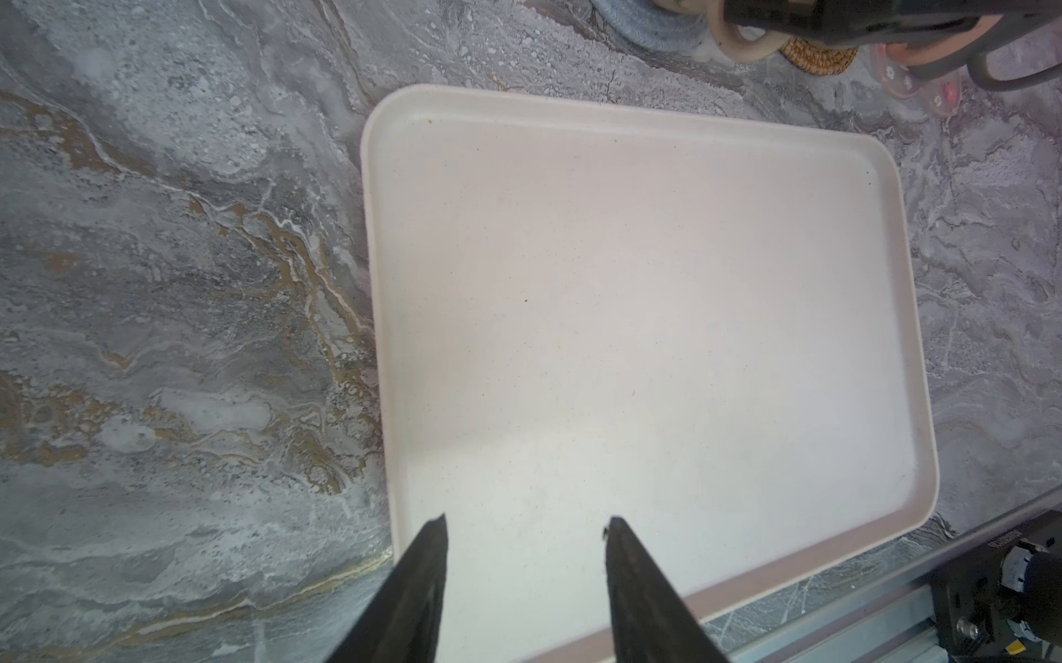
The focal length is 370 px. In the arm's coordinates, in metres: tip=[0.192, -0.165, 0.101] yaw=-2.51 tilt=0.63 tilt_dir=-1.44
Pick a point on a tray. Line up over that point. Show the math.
Tray: at (650, 343)
Spot straight below the gripper: (461, 453)
Error right in the picture ≈ 0.110 m
Error up in the picture ≈ 0.050 m
Picture right, in the arm's axes = (cos(yaw), sin(yaw)) = (cos(-2.51), sin(-2.51)) = (-0.807, -0.590)
Picture up, in the arm's axes = (-sin(yaw), cos(yaw)) = (0.590, -0.807)
Move = error right * picture right + error up * picture up = 0.110 * (-0.807, -0.590) + 0.050 * (0.590, -0.807) = (-0.059, -0.105) m
New position = tip + move = (0.192, -0.165) + (-0.059, -0.105) = (0.133, -0.270) m
Length of the move = sqrt((-0.059)^2 + (-0.105)^2) = 0.120 m
Already lined up (within 0.02 m)? 0.120 >= 0.02, so no
